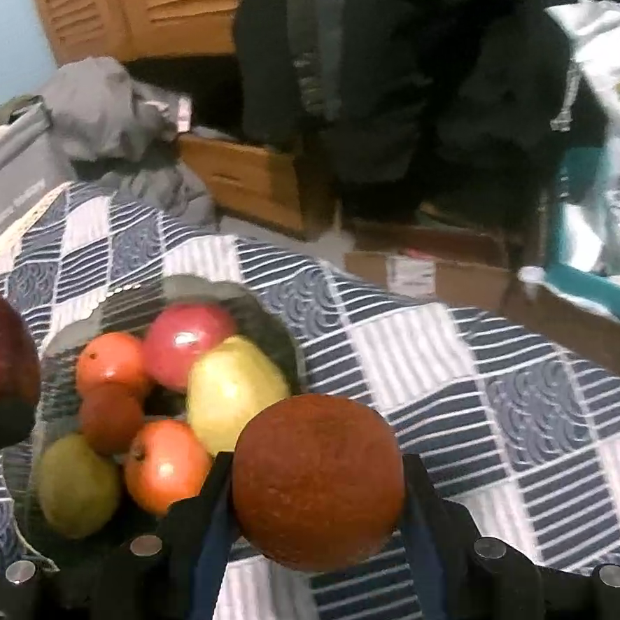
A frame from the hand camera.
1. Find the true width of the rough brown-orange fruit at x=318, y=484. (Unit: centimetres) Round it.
4 cm
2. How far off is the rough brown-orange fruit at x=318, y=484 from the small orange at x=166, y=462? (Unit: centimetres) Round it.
18 cm
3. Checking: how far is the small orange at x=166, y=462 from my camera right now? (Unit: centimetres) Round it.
24 cm
